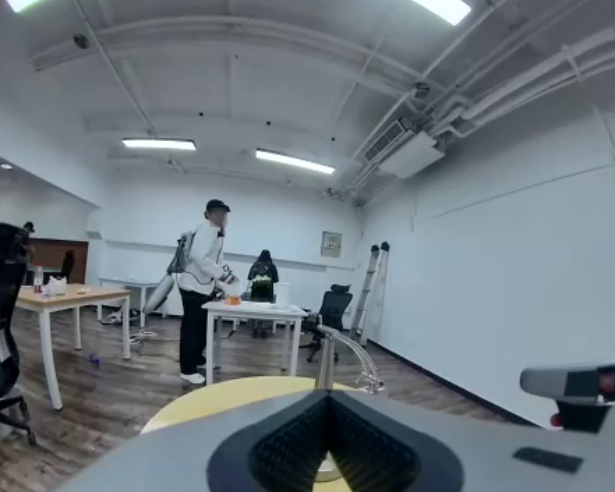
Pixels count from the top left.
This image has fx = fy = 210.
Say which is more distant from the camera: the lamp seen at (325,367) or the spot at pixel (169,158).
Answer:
the spot at pixel (169,158)
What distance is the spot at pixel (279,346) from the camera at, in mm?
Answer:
2967 millimetres
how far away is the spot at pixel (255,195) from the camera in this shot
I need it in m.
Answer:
4.536 metres
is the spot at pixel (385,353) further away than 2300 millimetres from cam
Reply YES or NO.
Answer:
YES
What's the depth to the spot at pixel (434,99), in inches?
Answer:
81.5 inches
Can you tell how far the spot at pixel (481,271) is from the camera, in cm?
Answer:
182.1 centimetres
